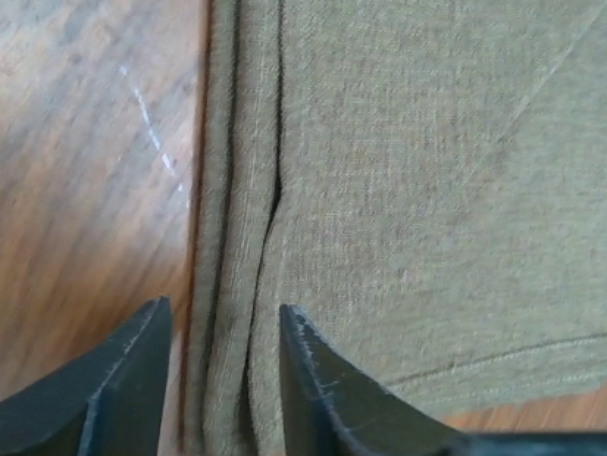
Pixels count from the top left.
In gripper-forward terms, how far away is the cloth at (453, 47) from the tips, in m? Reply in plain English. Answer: Measured along the approach axis, the fingertips are short of the cloth at (453, 47) by 0.109 m.
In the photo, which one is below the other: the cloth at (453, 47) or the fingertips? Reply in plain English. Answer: In the photo, the fingertips are below the cloth at (453, 47).
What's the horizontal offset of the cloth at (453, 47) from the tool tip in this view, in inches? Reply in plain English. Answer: The lateral shift required before the jaws line up with the cloth at (453, 47) is 3.3 in right.
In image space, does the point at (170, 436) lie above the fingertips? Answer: No.
